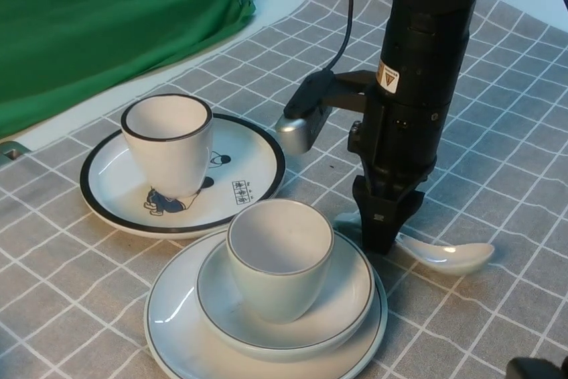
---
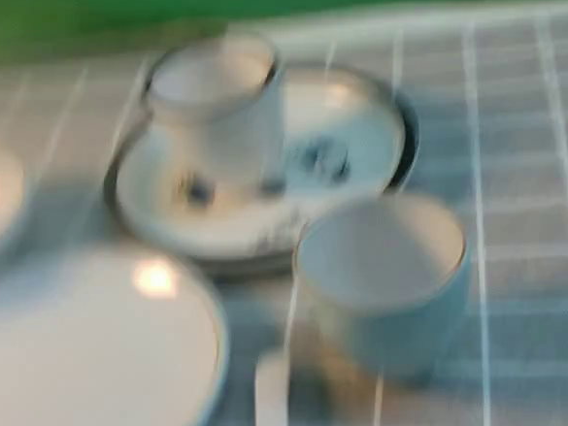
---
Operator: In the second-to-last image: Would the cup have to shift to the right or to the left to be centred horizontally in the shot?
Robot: Right.
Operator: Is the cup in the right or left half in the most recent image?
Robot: Right.
